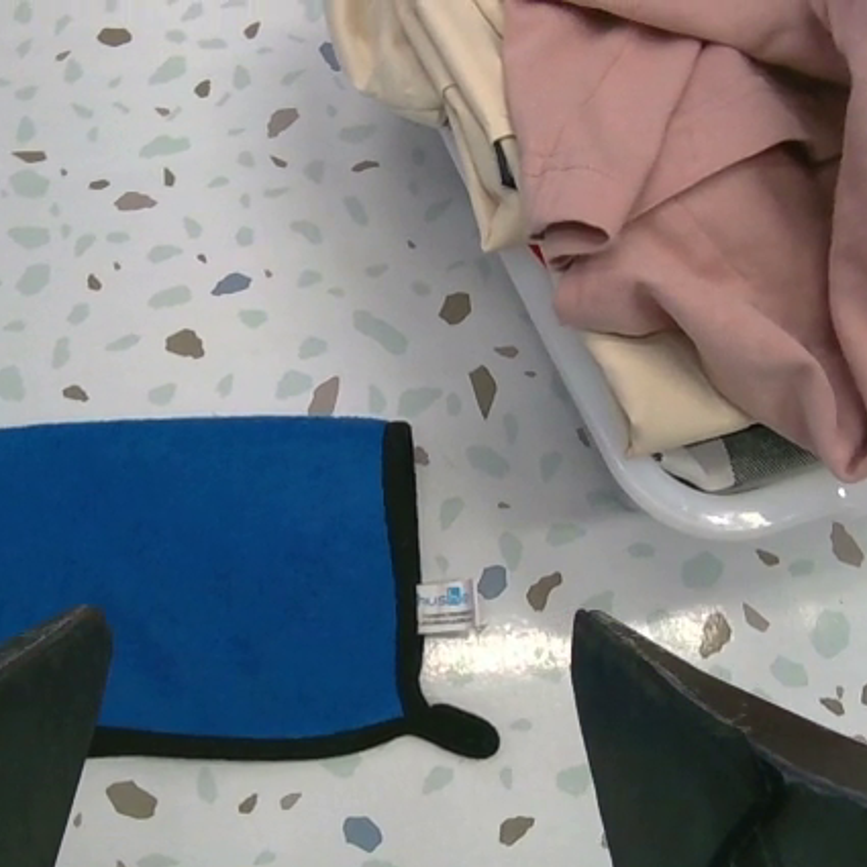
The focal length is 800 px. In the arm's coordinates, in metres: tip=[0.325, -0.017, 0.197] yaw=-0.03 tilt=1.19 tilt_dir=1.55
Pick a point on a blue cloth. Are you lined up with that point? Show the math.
Blue cloth: at (62, 562)
Going straight down, the gripper lands at: (366, 712)
Gap right in the picture ~ -0.130 m
Gap up in the picture ~ 0.062 m
Picture right, in the arm's axes = (cos(yaw), sin(yaw)) = (cos(-0.03), sin(-0.03)) = (1.000, -0.030)
Picture up, in the arm's axes = (-sin(yaw), cos(yaw)) = (0.030, 1.000)
Move = gap right * picture right + gap up * picture up = -0.130 * (1.000, -0.030) + 0.062 * (0.030, 1.000) = (-0.128, 0.066) m
New position = tip + move = (0.325, -0.017) + (-0.128, 0.066) = (0.197, 0.049) m
Length of the move = sqrt((-0.128)**2 + 0.066**2) = 0.144 m
Lined up (within 0.02 m)? 0.144 >= 0.02, so no
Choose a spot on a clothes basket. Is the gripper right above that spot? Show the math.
Clothes basket: at (694, 500)
Going straight down, the gripper lands at: (366, 712)
Gap right in the picture ~ 0.104 m
Gap up in the picture ~ 0.055 m
Picture right, in the arm's axes = (cos(yaw), sin(yaw)) = (cos(-0.03), sin(-0.03)) = (1.000, -0.030)
Picture up, in the arm's axes = (-sin(yaw), cos(yaw)) = (0.030, 1.000)
Move = gap right * picture right + gap up * picture up = 0.104 * (1.000, -0.030) + 0.055 * (0.030, 1.000) = (0.106, 0.052) m
New position = tip + move = (0.325, -0.017) + (0.106, 0.052) = (0.431, 0.035) m
Length of the move = sqrt(0.106**2 + 0.052**2) = 0.118 m
Lined up (within 0.02 m)? 0.118 >= 0.02, so no
